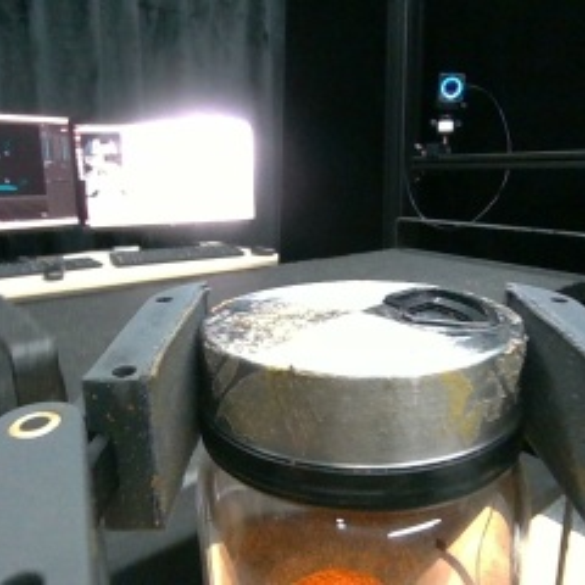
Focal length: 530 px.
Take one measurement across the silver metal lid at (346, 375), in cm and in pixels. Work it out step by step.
True size ~ 4.8 cm
Endpoints: (210, 375), (517, 375)
Size in pixels = 517 - 210 = 307 px
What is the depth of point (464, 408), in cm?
7.6
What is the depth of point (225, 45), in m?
2.049
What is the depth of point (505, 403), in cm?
8.2
